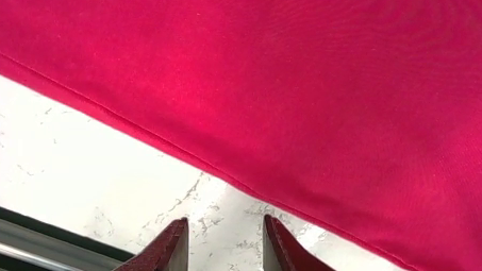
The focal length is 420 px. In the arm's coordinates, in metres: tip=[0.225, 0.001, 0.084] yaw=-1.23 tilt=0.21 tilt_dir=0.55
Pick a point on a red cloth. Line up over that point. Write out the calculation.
Red cloth: pixel (361, 71)
Where the gripper would land: (231, 118)
Gap right in the image: about 0.059 m
Gap up in the image: about 0.026 m
Image right, in the arm's axes = (cos(yaw), sin(yaw)) = (cos(-1.23), sin(-1.23)) = (0.334, -0.942)
Image up, in the arm's axes = (-sin(yaw), cos(yaw)) = (0.942, 0.334)
Move = gap right * image right + gap up * image up = 0.059 * (0.334, -0.942) + 0.026 * (0.942, 0.334) = (0.044, -0.047) m
Goal = tip + move = (0.225, 0.001) + (0.044, -0.047) = (0.269, -0.046) m
Distance to move = sqrt(0.044^2 + (-0.047)^2) = 0.064 m
Lined up before moving (within 0.02 m)? 0.064 >= 0.02, so no
